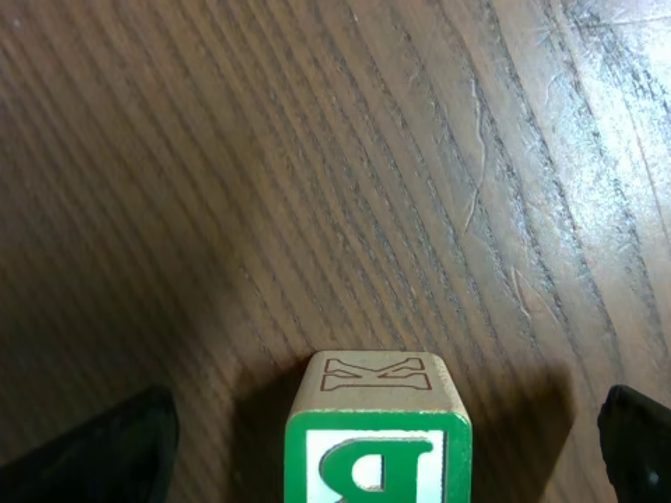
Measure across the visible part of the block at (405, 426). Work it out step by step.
Real size ≈ 2.9 cm
Endpoints: (287, 426), (470, 426)
Apparent size = 470 − 287 = 183 px
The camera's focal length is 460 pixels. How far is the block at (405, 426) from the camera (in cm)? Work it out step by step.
Depth = focal length × real size / apparent size = 460 × 2.9 / 183 = 7.3 cm
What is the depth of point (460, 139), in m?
0.098
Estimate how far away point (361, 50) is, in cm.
9.5
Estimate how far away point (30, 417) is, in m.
0.100
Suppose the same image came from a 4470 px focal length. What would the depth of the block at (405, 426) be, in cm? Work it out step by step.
Depth = focal length × real size / apparent size = 4470 × 2.9 / 183 = 70.8 cm
